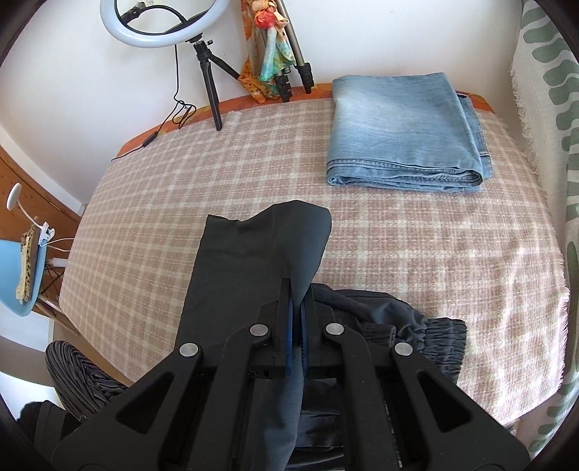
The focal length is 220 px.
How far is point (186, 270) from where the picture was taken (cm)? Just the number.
28.9
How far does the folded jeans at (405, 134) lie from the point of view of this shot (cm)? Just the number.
26.6
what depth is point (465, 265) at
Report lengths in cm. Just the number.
19.9
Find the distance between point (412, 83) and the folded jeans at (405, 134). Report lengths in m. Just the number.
0.147
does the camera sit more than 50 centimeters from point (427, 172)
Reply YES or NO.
NO.
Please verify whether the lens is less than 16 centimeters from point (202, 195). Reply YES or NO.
NO.
